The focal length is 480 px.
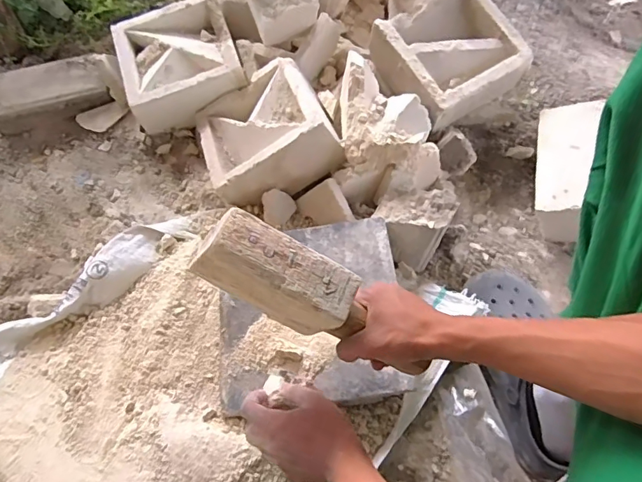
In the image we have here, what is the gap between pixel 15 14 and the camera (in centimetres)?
91.2

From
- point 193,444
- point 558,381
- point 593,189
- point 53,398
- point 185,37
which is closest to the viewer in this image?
point 558,381

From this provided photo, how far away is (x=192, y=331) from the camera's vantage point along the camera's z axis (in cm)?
64.6

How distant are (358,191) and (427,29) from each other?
0.323m

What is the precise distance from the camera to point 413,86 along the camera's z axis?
0.792 meters

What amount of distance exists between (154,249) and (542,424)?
580 mm

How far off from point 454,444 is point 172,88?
2.253 feet

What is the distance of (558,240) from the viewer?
76.7 centimetres

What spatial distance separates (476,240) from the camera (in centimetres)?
77.3

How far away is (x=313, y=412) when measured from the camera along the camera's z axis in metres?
0.491

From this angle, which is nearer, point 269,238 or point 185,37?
point 269,238

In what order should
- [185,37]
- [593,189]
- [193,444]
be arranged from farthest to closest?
[185,37], [193,444], [593,189]

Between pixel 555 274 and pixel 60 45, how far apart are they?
100.9 cm

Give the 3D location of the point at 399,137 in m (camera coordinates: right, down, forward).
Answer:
(0.115, -0.152, 0.701)

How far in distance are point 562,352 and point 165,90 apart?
0.701 meters

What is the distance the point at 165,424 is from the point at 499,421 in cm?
41.0

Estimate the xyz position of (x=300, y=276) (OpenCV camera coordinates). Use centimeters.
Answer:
(-1.8, 3.1, 41.9)

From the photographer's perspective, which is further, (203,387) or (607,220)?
(203,387)

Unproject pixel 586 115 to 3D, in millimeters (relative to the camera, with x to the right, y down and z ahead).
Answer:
(419, -197, 753)

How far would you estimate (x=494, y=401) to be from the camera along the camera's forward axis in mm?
607

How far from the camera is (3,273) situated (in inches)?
29.27

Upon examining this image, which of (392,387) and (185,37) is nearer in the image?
(392,387)

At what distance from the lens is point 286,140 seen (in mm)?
704
